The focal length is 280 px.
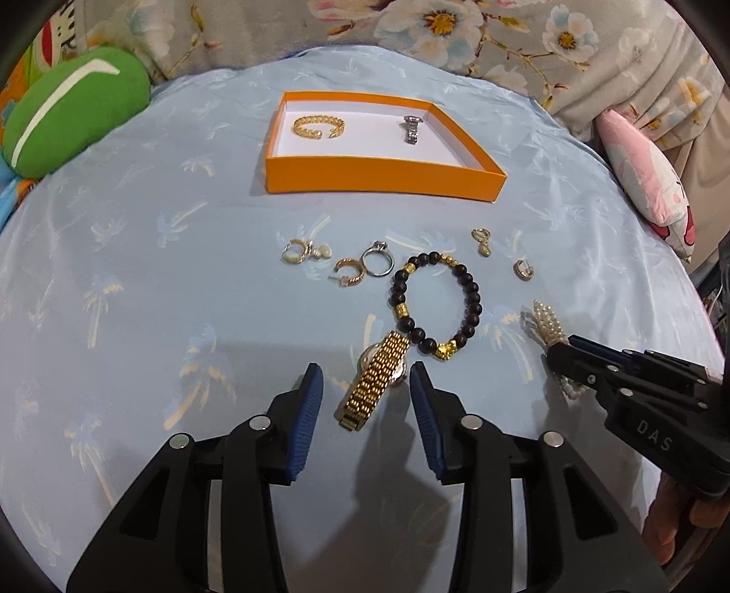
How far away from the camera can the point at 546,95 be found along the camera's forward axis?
1.506 feet

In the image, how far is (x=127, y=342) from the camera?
0.117 m

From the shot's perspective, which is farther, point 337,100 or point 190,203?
point 337,100

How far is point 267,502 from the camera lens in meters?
0.051

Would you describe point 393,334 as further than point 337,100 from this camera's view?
No

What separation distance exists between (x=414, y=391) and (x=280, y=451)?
2.38 inches

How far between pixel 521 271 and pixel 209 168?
0.945ft

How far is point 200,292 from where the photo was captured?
14.4cm

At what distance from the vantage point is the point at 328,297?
156mm

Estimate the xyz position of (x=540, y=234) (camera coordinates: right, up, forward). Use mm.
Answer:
(169, 59, 229)

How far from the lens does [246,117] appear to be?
0.943 feet

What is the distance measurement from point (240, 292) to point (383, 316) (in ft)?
0.271

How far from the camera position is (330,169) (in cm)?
19.3

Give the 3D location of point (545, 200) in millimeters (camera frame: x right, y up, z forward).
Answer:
(219, 116, 274)

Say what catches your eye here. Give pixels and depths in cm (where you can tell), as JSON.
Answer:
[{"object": "ring", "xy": [378, 262]}, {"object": "black bead bracelet", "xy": [436, 306]}, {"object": "orange box", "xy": [379, 178], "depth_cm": 20.7}]

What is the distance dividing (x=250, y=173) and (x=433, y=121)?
0.876 ft

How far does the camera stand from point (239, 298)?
147 mm

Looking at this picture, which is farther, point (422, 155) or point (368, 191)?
point (422, 155)
